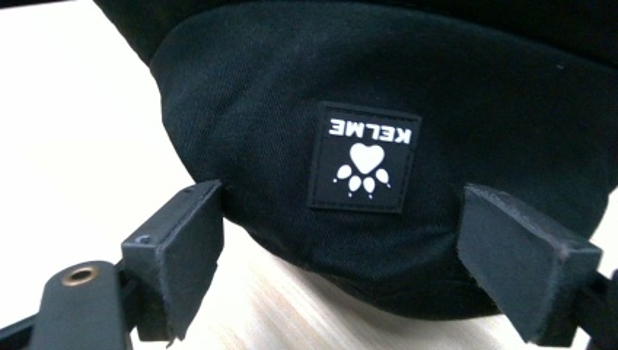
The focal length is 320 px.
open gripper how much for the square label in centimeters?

The real width of the square label is roughly 2.6 cm.

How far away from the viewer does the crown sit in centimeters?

The crown sits 8.1 cm from the camera.

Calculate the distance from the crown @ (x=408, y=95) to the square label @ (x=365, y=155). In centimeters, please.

The segment joining the crown and the square label has a length of 1.9 cm.

